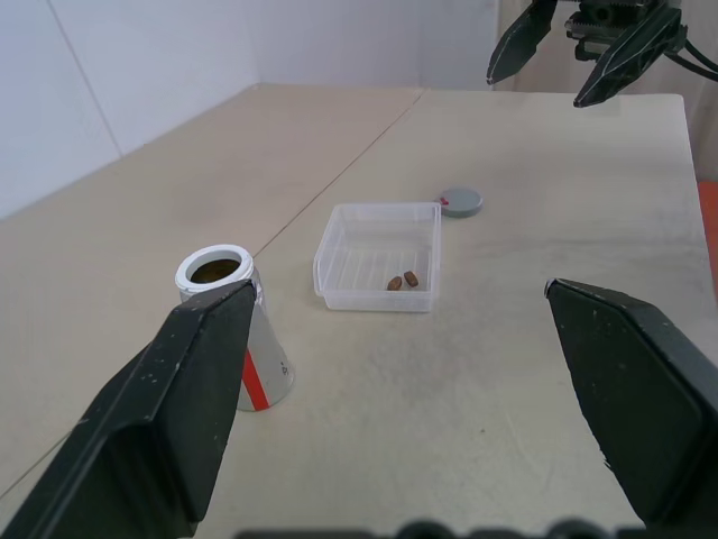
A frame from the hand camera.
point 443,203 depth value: 0.468 m
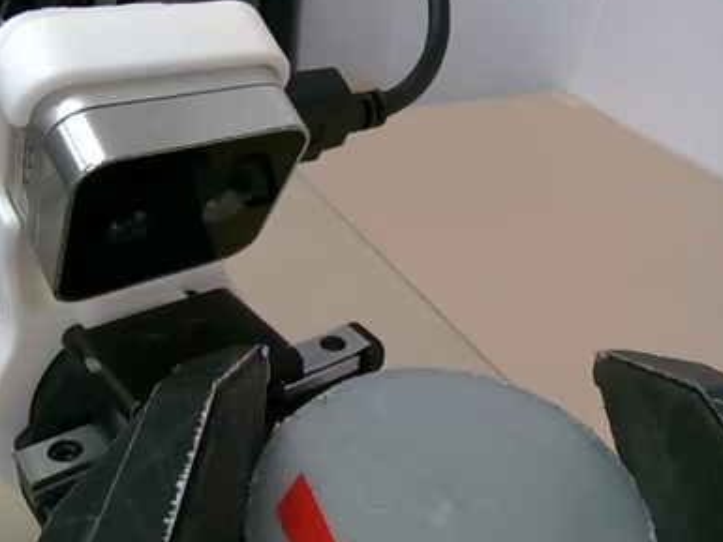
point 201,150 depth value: 0.114 m
